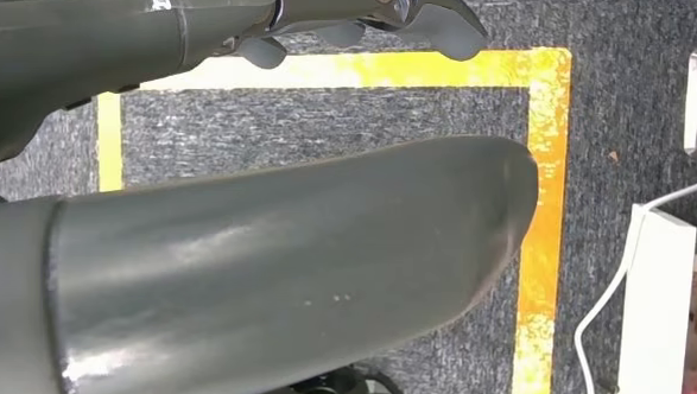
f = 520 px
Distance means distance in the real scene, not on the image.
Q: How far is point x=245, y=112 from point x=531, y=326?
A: ~54.3 cm
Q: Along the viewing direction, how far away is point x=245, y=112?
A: ~84.0 cm
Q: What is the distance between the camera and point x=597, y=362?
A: ~70.1 cm
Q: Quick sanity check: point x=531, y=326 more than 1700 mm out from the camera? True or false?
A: False
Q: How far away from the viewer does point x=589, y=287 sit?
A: ~69.5 cm
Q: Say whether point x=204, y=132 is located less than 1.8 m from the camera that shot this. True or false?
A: True
